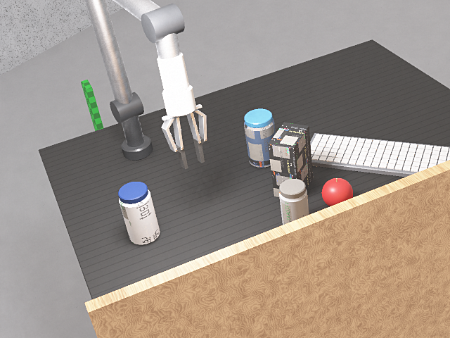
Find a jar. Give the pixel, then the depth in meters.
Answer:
(138, 213), 1.531 meters

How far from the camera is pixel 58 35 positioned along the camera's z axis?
15.574 feet

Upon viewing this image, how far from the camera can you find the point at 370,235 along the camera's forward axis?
1.042m

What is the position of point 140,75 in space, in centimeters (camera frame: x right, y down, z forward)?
(-51.5, -57.2, 420.3)

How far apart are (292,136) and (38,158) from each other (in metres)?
2.312

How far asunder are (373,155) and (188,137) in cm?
52.5

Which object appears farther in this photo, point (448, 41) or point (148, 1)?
point (448, 41)

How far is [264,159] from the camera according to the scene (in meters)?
1.748

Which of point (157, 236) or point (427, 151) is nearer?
point (157, 236)

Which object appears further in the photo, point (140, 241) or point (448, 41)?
point (448, 41)

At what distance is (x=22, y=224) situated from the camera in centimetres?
316.0

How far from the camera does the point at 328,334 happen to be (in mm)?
1126

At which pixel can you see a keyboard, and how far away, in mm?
(375, 155), 1725 mm

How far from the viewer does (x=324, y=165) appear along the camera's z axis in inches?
68.11

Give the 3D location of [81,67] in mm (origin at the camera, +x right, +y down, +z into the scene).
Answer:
(-925, -649, 4407)

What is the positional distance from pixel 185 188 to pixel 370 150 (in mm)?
480

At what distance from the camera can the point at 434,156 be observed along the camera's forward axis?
1682mm

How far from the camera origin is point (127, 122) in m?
1.826

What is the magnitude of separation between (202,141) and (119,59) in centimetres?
36.2
